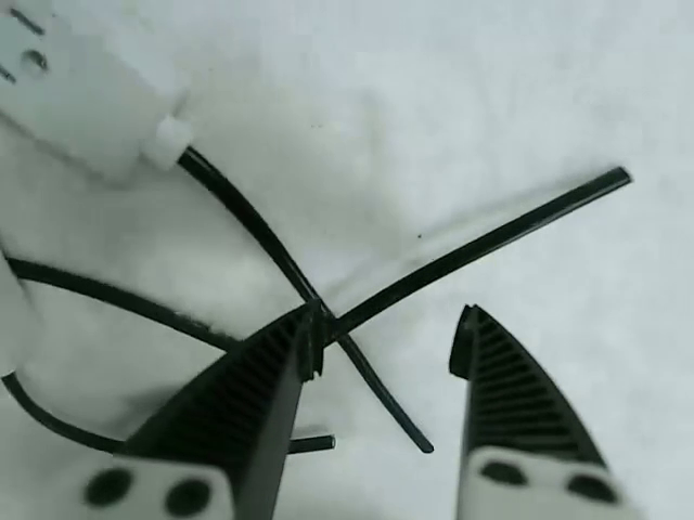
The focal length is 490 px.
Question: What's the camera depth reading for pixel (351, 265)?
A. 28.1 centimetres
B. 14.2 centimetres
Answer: B. 14.2 centimetres

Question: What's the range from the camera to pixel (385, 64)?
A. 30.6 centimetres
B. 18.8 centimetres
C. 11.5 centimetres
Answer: C. 11.5 centimetres

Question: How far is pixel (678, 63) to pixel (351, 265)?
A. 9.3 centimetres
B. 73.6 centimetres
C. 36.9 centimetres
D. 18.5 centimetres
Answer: A. 9.3 centimetres

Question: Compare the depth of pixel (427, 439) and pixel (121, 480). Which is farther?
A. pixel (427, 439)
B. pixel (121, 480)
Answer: A. pixel (427, 439)

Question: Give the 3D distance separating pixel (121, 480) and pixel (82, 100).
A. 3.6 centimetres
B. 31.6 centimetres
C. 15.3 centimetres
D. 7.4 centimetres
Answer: D. 7.4 centimetres

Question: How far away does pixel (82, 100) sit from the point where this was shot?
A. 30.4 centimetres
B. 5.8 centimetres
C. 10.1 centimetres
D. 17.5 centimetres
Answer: C. 10.1 centimetres

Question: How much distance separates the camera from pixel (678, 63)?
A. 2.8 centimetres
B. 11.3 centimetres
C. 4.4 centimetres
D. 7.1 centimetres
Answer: B. 11.3 centimetres

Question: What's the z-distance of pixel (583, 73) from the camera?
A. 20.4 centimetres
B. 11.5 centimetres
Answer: B. 11.5 centimetres

